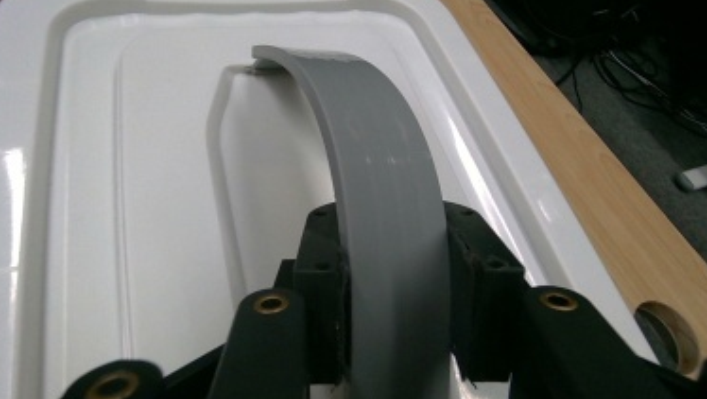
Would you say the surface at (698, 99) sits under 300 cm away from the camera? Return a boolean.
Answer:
true
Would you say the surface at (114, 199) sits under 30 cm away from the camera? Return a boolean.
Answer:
true
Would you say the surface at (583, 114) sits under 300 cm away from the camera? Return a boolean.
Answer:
true
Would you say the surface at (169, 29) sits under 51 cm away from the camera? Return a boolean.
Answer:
true
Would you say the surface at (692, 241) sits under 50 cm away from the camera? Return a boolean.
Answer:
false
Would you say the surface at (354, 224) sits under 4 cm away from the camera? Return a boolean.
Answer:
false
